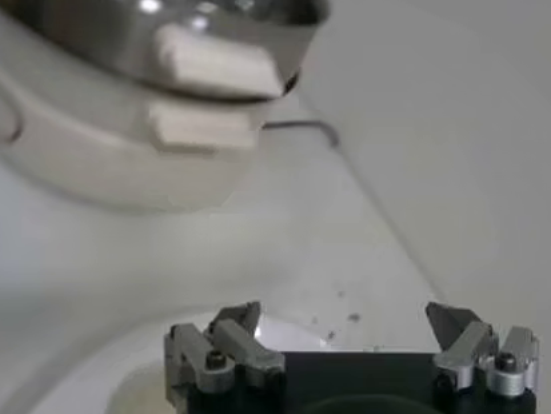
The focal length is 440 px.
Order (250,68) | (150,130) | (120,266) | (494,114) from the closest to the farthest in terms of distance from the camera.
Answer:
(250,68) → (150,130) → (120,266) → (494,114)

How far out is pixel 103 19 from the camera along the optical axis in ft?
0.988

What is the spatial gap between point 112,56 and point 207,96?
2.68 inches

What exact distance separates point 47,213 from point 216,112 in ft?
0.558

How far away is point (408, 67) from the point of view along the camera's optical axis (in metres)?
0.571

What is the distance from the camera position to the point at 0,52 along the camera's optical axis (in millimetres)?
348

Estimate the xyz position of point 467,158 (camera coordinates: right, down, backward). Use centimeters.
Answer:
(23.3, -5.9, -50.7)

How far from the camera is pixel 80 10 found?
30.1 centimetres

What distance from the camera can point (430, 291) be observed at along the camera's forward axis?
1.698 ft

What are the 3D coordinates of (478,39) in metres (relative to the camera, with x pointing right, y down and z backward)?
(0.236, -0.195, -0.483)

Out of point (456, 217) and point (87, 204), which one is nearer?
point (87, 204)

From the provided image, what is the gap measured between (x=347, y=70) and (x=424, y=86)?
0.525 ft

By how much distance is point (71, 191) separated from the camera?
407 mm

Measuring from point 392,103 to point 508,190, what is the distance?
0.208m

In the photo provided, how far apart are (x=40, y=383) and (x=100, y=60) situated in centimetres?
21.8

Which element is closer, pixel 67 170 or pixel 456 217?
pixel 67 170

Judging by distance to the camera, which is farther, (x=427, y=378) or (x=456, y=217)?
(x=456, y=217)

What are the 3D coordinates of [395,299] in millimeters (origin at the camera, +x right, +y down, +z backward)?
(138, 106, -487)

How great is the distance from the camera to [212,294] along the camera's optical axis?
0.402 m

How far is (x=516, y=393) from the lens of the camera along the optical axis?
0.137 meters

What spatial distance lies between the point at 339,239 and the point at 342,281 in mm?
59

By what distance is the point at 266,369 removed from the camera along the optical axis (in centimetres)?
14.7

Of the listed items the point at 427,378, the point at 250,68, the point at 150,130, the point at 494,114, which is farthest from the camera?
the point at 494,114
